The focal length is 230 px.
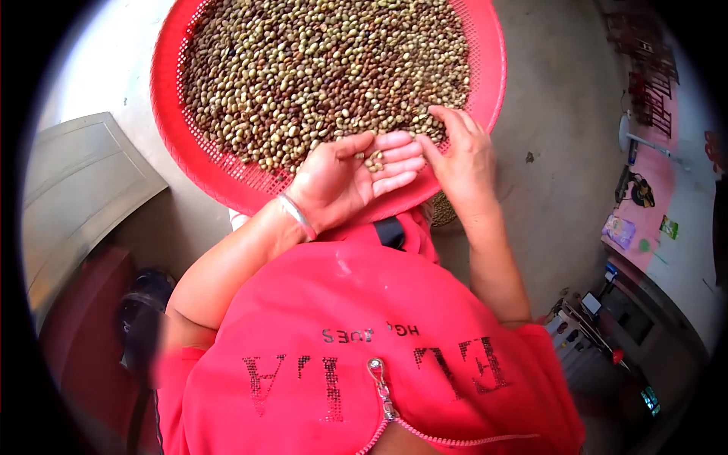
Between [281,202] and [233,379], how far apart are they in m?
0.17

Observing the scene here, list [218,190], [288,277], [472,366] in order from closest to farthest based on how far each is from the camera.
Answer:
1. [472,366]
2. [288,277]
3. [218,190]

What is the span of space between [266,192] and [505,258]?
0.32 metres

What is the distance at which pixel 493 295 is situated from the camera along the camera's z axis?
10.77 inches

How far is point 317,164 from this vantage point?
0.21 meters

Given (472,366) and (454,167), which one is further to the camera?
(454,167)

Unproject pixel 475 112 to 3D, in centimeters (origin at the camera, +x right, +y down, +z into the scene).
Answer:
(15.2, -18.8, 30.2)

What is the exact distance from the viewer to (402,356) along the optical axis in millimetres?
140

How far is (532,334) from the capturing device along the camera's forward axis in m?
0.19

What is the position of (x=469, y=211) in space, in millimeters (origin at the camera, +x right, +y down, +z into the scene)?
(108, -25, 256)

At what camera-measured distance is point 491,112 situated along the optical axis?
11.07 inches

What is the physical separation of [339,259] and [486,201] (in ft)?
0.58

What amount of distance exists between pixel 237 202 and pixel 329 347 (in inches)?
7.87

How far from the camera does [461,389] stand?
0.13m

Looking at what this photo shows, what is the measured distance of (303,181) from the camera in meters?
0.21

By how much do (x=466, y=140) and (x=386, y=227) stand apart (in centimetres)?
14.5

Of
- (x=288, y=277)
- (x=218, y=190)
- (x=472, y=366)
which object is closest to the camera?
(x=472, y=366)

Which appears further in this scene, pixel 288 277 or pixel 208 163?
pixel 208 163

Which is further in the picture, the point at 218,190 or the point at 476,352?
the point at 218,190

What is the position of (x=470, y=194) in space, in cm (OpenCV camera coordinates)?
(10.6, -4.5, 24.8)

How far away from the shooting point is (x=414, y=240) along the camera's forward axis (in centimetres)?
31.0

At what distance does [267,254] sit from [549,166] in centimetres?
143.8

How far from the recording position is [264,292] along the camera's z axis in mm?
168
